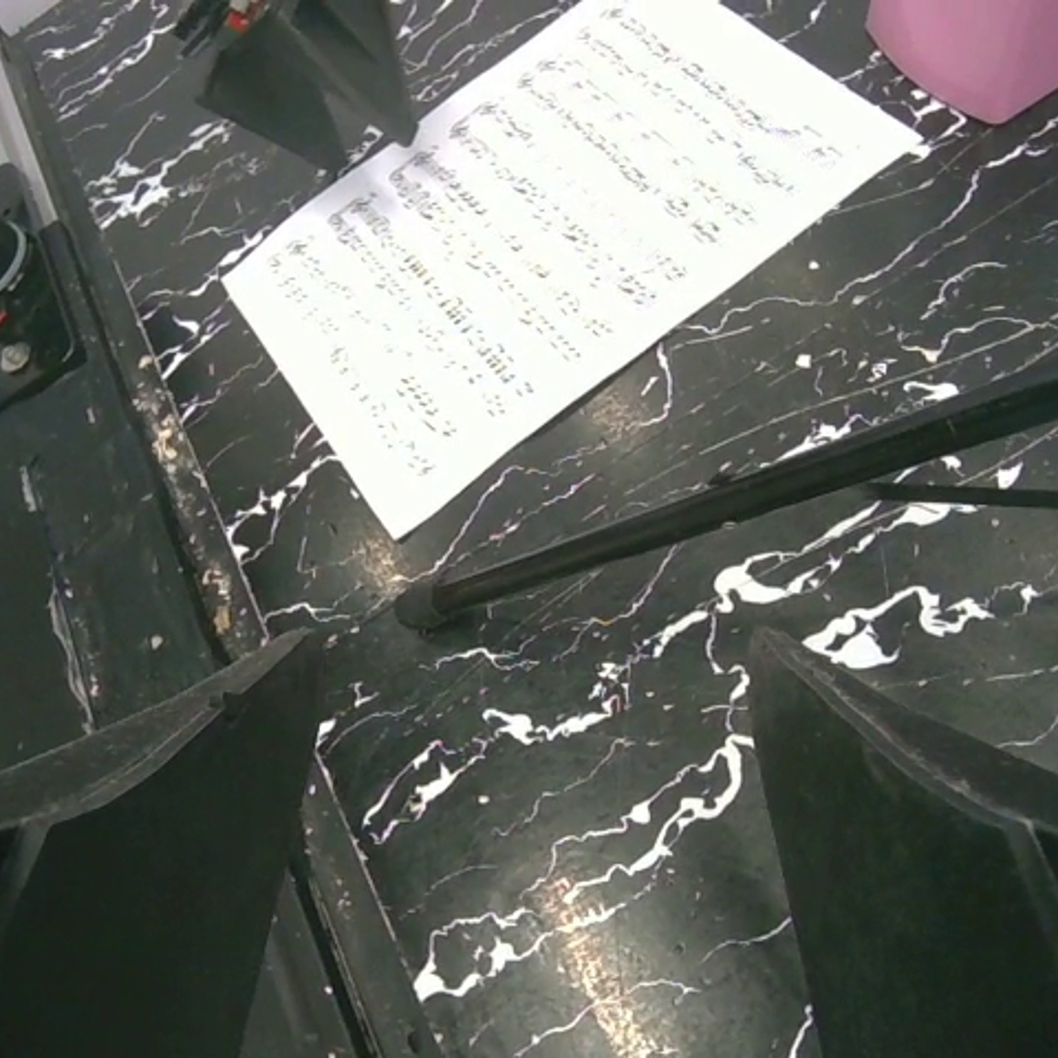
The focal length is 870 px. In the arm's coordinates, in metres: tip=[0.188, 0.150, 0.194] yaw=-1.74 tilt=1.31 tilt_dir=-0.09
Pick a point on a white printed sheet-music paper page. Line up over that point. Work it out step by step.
White printed sheet-music paper page: at (616, 175)
Going straight down, the gripper lands at: (672, 800)
Error right in the image ≈ -0.009 m
Error up in the image ≈ 0.297 m
Image right, in the arm's axes = (cos(yaw), sin(yaw)) = (cos(-1.74), sin(-1.74)) = (-0.168, -0.986)
Image up, in the arm's axes = (-sin(yaw), cos(yaw)) = (0.986, -0.168)
Move = error right * image right + error up * image up = -0.009 * (-0.168, -0.986) + 0.297 * (0.986, -0.168) = (0.294, -0.041) m
New position = tip + move = (0.188, 0.150) + (0.294, -0.041) = (0.482, 0.109) m
Distance to move = sqrt(0.294^2 + (-0.041)^2) = 0.297 m
Lined up already (within 0.02 m)? 0.297 >= 0.02, so no
